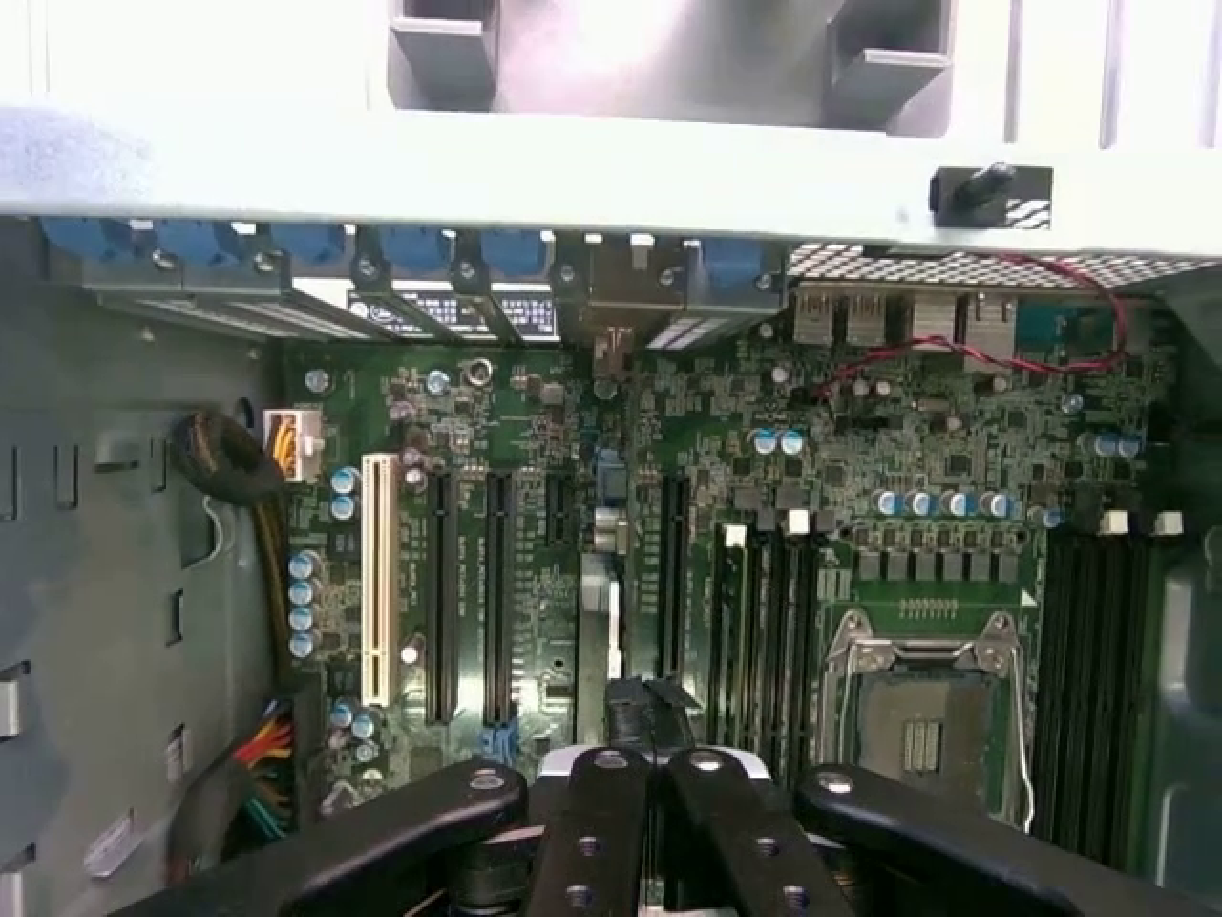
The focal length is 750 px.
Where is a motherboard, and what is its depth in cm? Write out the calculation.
Position in the image: (816, 535)
Opposite edges: (292, 548), (1046, 564)
Apparent size = sqrt((1046 - 292)^2 + (564 - 548)^2) = 754 px
Actual size: about 27.3 cm
Depth = focal length * actual size / apparent size = 750 * 27.3 / 754 = 27.2 cm
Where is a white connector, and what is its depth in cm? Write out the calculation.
Position in the image: (379, 469)
Opposite edges: (380, 453), (380, 705)
Apparent size = 705 - 453 = 252 px
Actual size: about 8.6 cm
Depth = focal length * actual size / apparent size = 750 * 8.6 / 252 = 25.6 cm
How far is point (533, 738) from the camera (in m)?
0.271
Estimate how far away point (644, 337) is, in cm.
21.7
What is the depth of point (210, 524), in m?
0.223
